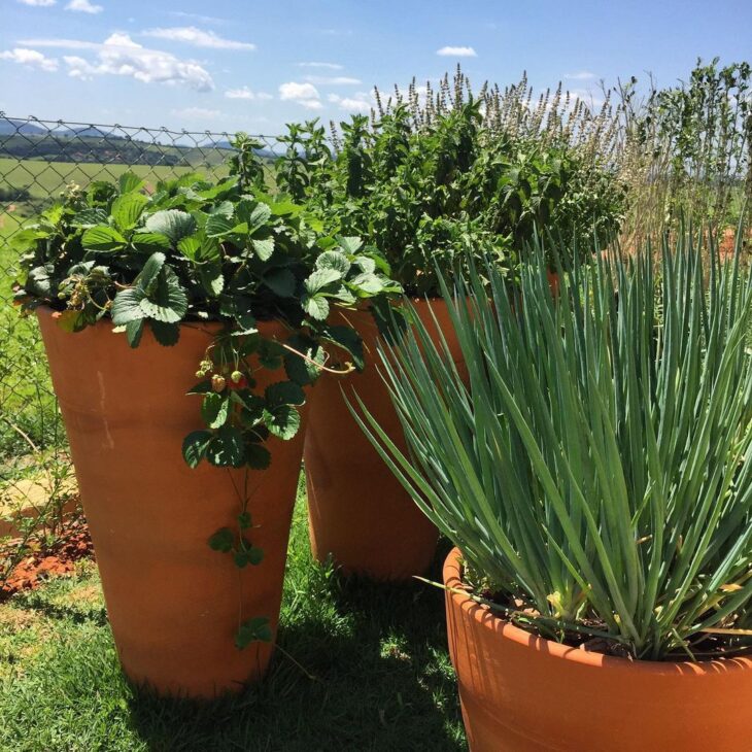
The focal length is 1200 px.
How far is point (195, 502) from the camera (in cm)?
166.9
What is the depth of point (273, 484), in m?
1.732
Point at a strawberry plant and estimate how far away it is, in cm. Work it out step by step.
Position in the image: (211, 282)
Edges: (67, 196), (351, 369)
Apparent span = √((351 − 67)² + (369 − 196)²) = 333 px
Real span ≈ 44.6 cm
Depth = focal length × real span / apparent span = 1200 × 44.6 / 333 = 160.7 cm
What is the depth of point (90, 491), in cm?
170.9
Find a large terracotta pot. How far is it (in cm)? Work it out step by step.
Position in the image: (169, 507)
Edges: (107, 321), (225, 689)
Apparent span = √((225 − 107)² + (689 − 321)²) = 386 px
Real span ≈ 54.5 cm
Depth = focal length × real span / apparent span = 1200 × 54.5 / 386 = 169.4 cm
